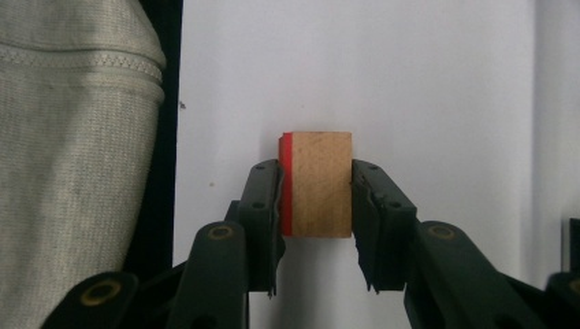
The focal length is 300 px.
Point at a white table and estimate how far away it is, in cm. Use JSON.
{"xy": [423, 82], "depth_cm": 11.8}
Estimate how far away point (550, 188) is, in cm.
11.6
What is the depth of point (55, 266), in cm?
12.3
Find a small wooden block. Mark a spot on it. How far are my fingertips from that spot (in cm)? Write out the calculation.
Where the fingertips would meet: pixel (313, 181), depth ≈ 11.2 cm
Small wooden block: pixel (319, 184), depth ≈ 8.3 cm
Forward = object depth − fingertip depth = 8.3 − 11.2 = -2.9 cm
Right of the fingertips ≈ -0.1 cm
Down from the fingertips ≈ -0.1 cm
Straight-line distance = √(forward² + right² + down²) = √((-2.9)² + (-0.1)² + (-0.1)²) = 2.9 cm
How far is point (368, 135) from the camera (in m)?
0.12
